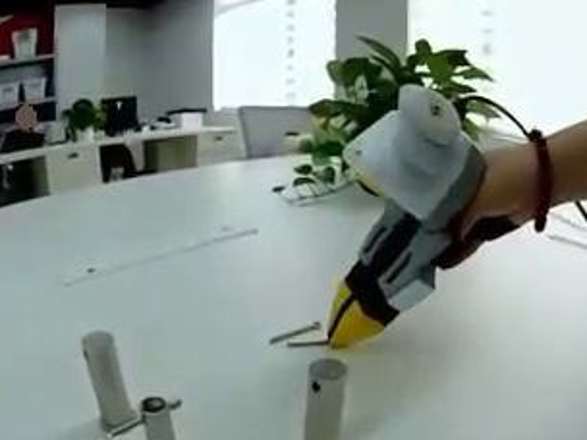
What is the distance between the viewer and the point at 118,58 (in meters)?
5.138

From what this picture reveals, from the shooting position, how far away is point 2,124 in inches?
160.43

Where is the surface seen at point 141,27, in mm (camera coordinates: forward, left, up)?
(5313, 2119, 2949)

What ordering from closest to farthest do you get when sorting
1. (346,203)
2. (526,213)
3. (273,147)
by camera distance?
(526,213)
(346,203)
(273,147)

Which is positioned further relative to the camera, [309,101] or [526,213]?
[309,101]

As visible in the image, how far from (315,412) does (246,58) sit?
14.238 ft

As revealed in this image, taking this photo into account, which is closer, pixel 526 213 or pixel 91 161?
pixel 526 213

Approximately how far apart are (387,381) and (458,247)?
0.110 metres

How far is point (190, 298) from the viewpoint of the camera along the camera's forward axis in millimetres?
395

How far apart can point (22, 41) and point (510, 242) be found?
5647mm

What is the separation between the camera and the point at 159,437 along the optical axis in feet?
0.519

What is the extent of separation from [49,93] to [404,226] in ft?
18.241

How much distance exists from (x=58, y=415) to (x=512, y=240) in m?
0.709

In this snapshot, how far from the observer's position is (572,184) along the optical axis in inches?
8.74

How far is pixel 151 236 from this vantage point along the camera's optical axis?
1.923 feet

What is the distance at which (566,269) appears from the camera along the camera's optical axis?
1.766 ft

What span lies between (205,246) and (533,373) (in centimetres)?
42.9

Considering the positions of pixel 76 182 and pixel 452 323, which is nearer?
pixel 452 323

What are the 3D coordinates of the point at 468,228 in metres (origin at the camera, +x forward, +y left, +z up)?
(0.259, -0.118, -0.002)

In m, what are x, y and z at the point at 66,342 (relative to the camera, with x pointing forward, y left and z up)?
(0.305, 0.198, -0.101)

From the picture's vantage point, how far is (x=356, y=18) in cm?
285.7

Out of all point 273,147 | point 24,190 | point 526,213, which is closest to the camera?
point 526,213

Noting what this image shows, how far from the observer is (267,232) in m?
0.608
